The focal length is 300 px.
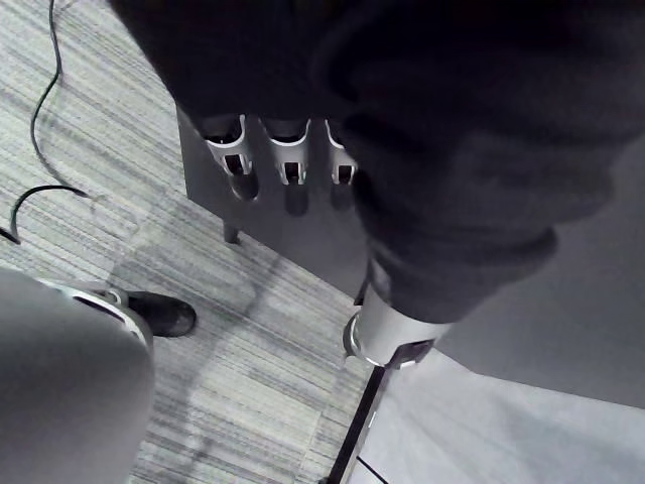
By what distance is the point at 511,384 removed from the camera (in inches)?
16.67

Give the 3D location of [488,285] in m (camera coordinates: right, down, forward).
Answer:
(0.039, 0.008, 0.076)

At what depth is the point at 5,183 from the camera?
49.2 centimetres

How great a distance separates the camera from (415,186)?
5.7 cm

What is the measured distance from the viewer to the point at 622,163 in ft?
0.331

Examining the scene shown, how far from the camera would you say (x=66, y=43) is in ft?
1.771

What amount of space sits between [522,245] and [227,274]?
0.602 meters

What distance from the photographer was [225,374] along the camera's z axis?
0.590m

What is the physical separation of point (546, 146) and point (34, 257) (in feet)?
2.261

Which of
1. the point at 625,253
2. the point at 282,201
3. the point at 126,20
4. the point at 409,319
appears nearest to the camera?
the point at 126,20

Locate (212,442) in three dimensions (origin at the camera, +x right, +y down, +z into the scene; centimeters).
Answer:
(-22.5, 35.5, 57.2)

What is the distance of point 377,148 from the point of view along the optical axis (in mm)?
57

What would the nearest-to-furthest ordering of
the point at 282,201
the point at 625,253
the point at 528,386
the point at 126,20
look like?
1. the point at 126,20
2. the point at 625,253
3. the point at 282,201
4. the point at 528,386

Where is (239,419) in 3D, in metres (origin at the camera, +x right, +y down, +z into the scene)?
(-0.180, 0.325, 0.592)

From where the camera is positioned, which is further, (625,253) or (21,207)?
(21,207)

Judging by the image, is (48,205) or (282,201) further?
(48,205)

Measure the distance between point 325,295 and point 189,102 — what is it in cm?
62.3

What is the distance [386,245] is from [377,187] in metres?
0.016

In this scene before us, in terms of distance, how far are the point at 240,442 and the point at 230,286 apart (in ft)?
0.978

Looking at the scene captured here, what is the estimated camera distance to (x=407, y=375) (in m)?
0.620

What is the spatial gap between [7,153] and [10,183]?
50mm

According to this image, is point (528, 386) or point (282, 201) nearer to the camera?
point (282, 201)

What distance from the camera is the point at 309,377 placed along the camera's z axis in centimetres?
64.9
